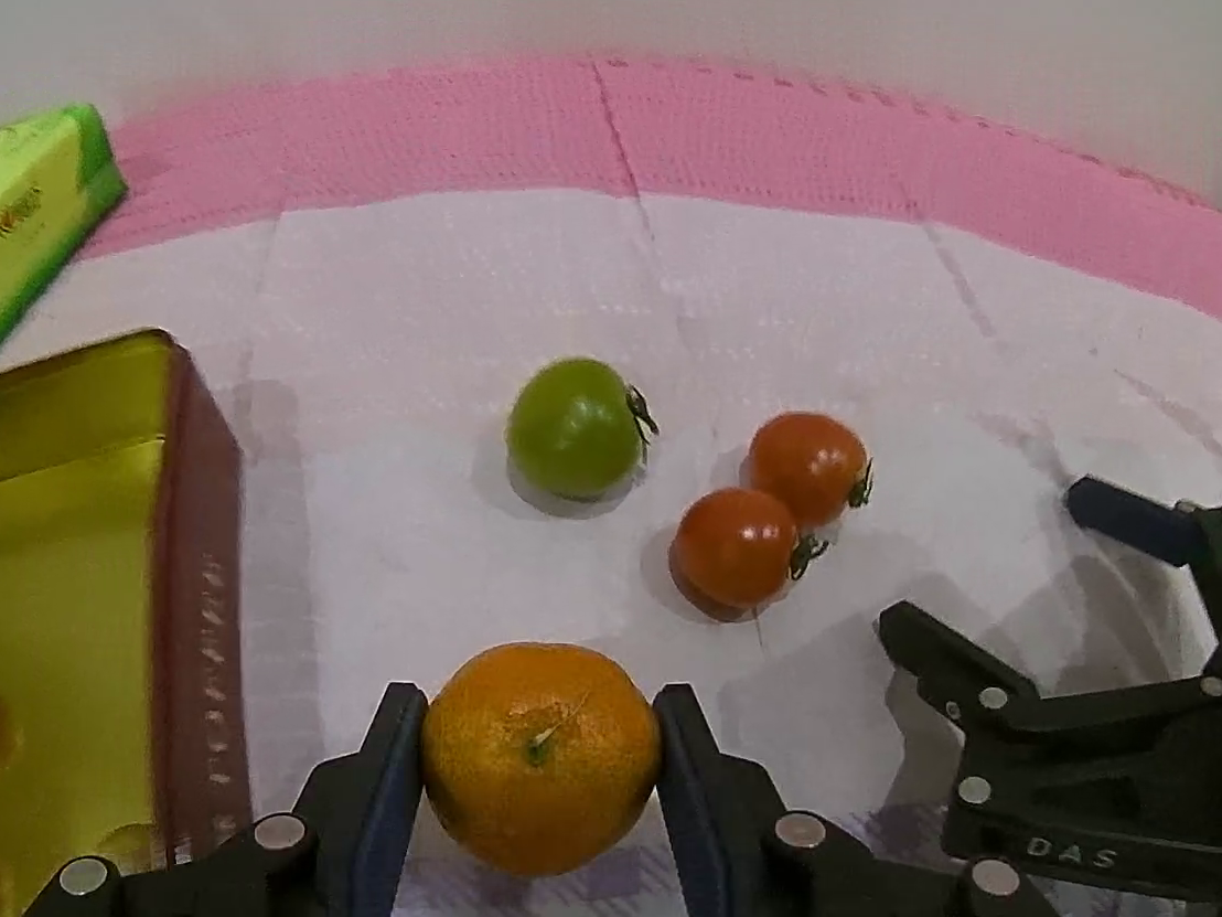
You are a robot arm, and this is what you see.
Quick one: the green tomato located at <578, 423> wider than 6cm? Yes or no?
no
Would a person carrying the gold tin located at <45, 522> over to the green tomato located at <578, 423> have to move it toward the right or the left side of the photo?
right
